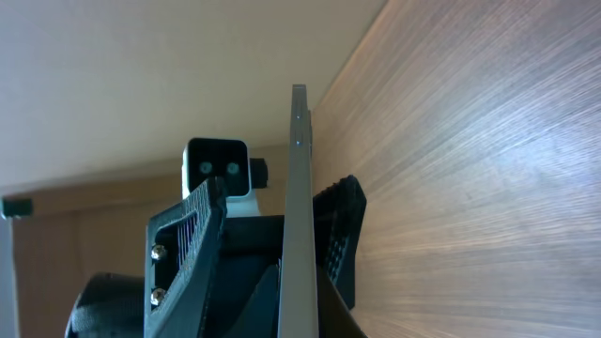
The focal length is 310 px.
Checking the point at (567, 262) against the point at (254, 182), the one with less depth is the point at (254, 182).
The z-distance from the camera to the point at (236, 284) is 17 cm.
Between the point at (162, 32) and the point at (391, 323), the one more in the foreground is the point at (162, 32).
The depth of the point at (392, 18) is 47 cm.
